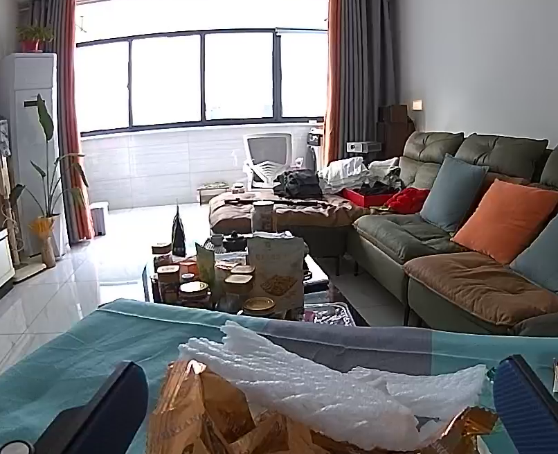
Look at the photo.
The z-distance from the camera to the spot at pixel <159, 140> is 4.8 m.
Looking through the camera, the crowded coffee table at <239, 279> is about 1.1 m away.
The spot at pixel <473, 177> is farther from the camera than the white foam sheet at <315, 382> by 1.9 m.
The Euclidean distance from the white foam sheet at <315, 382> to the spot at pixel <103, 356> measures 0.3 m.
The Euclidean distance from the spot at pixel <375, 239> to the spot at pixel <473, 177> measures 0.6 m.
